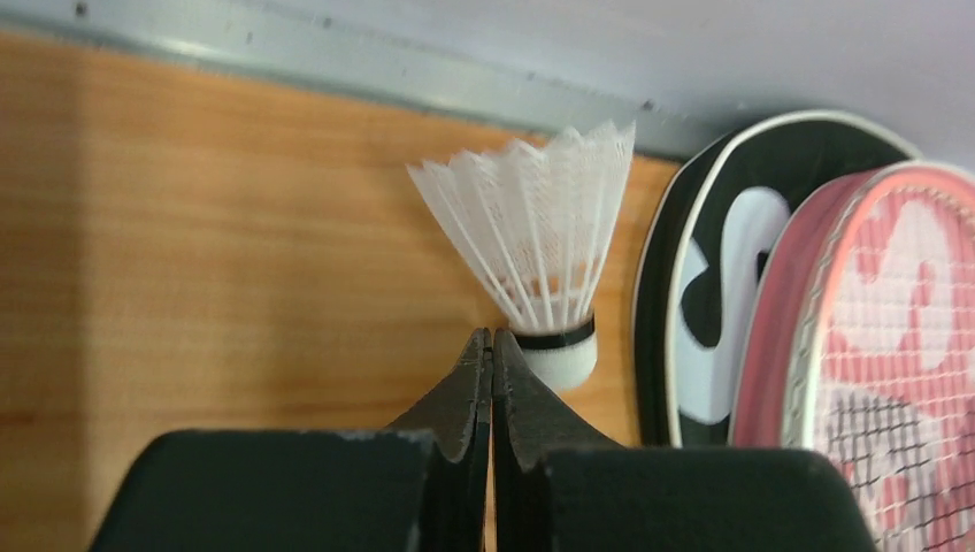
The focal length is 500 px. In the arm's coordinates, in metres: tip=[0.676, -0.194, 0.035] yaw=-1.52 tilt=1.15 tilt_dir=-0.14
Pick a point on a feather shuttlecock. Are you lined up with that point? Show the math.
Feather shuttlecock: pixel (522, 201)
Where the gripper would land if lowered straight down: (476, 342)
Offset right in the picture ≈ 0.004 m
Offset up in the picture ≈ 0.039 m
Picture right, in the arm's axes = (cos(yaw), sin(yaw)) = (cos(-1.52), sin(-1.52)) = (0.051, -0.999)
Picture up, in the arm's axes = (-sin(yaw), cos(yaw)) = (0.999, 0.051)
Move = offset right × picture right + offset up × picture up = 0.004 × (0.051, -0.999) + 0.039 × (0.999, 0.051) = (0.039, -0.002) m
Goal = tip + move = (0.676, -0.194) + (0.039, -0.002) = (0.715, -0.196) m
Distance to move = √(0.039² + (-0.002)²) = 0.039 m
Lined up (within 0.02 m)? 0.039 ≥ 0.02, so no
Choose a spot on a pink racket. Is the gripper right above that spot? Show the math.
Pink racket: pixel (858, 385)
Where the gripper would land if lowered straight down: (476, 342)
Offset right in the picture ≈ 0.131 m
Offset up in the picture ≈ -0.013 m
Picture right, in the arm's axes = (cos(yaw), sin(yaw)) = (cos(-1.52), sin(-1.52)) = (0.051, -0.999)
Picture up, in the arm's axes = (-sin(yaw), cos(yaw)) = (0.999, 0.051)
Move = offset right × picture right + offset up × picture up = 0.131 × (0.051, -0.999) + (-0.013) × (0.999, 0.051) = (-0.006, -0.132) m
Goal = tip + move = (0.676, -0.194) + (-0.006, -0.132) = (0.670, -0.326) m
Distance to move = √((-0.006)² + (-0.132)²) = 0.132 m
Lined up (within 0.02 m)? 0.132 ≥ 0.02, so no
